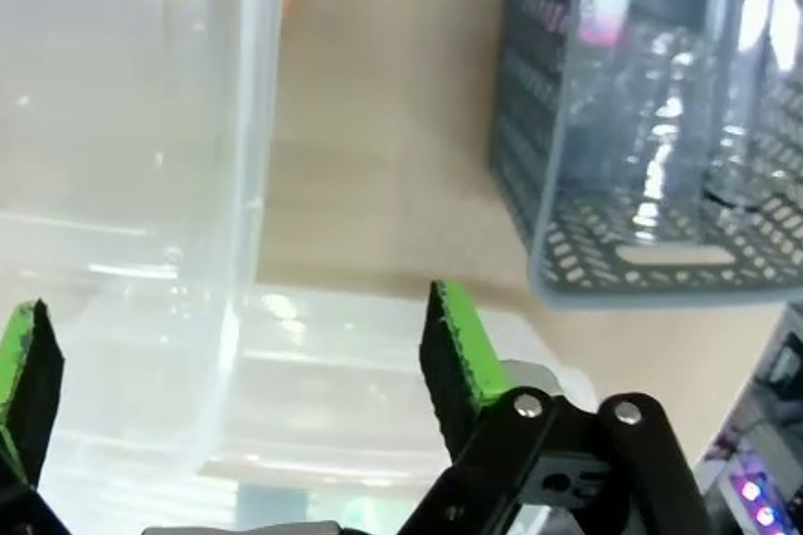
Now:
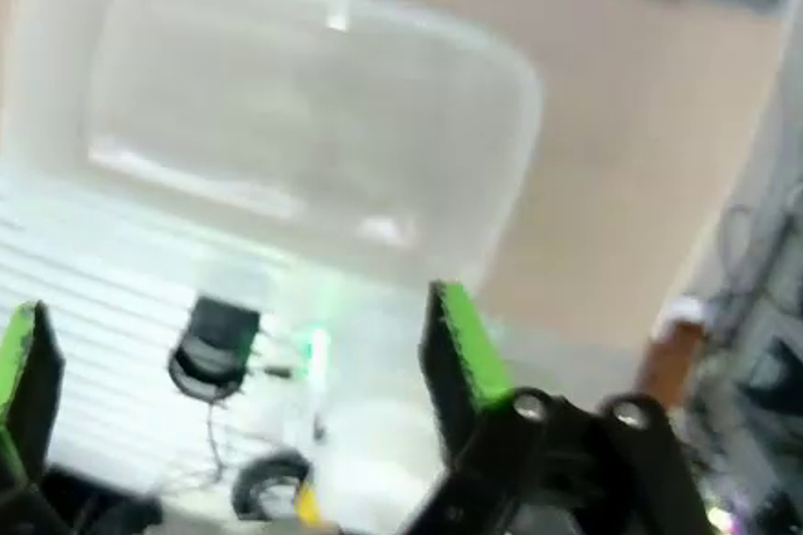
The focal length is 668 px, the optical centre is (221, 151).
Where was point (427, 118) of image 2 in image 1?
hidden
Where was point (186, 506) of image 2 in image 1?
out of view
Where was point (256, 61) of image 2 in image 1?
[295, 354]
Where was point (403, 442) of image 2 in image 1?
out of view
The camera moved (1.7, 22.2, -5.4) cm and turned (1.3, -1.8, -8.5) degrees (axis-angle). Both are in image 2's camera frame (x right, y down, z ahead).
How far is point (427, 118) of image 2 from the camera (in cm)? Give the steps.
Match in image 1: hidden, so can't triangulate
Depth ≈ 47.9 cm
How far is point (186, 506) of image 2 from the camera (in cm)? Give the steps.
Match in image 1: out of view, so can't triangulate
Depth ≈ 81.2 cm
